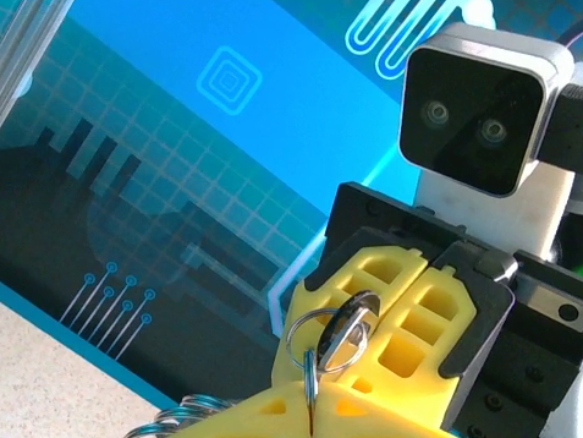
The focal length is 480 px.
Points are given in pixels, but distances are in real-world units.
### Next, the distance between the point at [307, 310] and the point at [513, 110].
8.0 cm

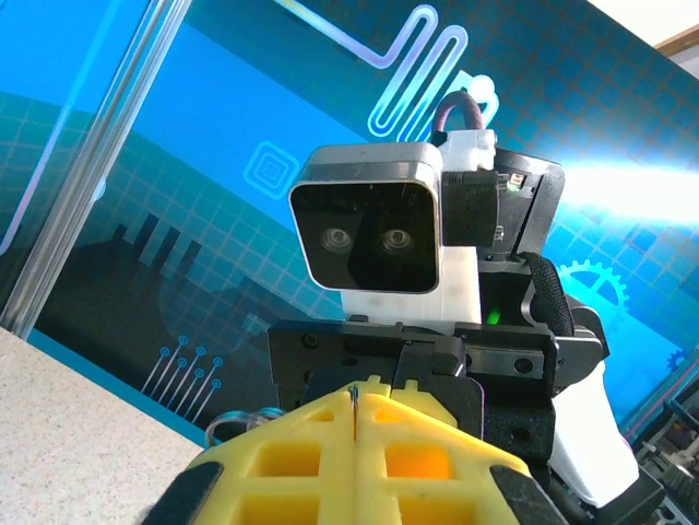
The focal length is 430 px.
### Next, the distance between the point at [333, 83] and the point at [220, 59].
18.3 cm

